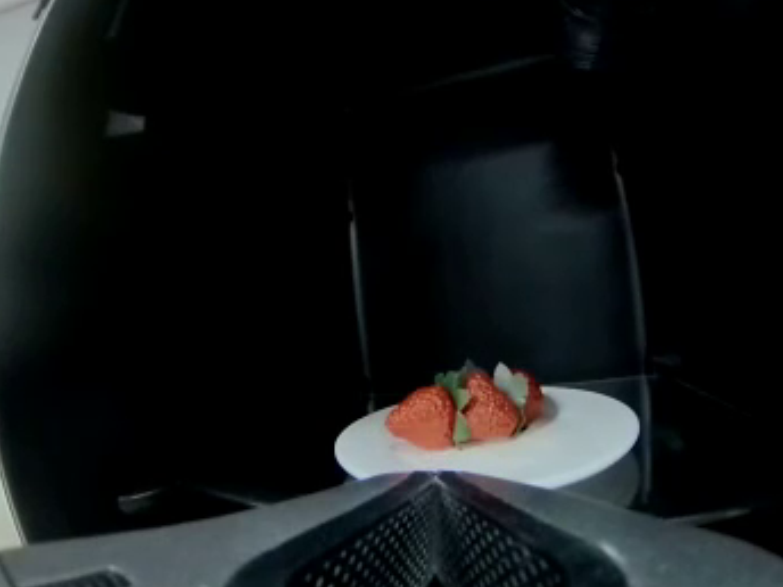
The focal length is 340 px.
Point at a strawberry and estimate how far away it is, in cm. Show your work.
Location: (422, 419)
Endpoints: (414, 441), (442, 386)
Size in the image = sqrt((442 - 414)^2 + (441 - 386)^2) = 62 px
True size: about 3.0 cm
Depth = focal length * true size / size in the image = 340 * 3.0 / 62 = 16.5 cm
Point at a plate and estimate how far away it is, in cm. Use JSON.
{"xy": [586, 433], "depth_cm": 15.3}
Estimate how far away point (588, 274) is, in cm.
30.4
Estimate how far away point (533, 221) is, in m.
0.318
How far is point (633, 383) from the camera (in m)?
0.285
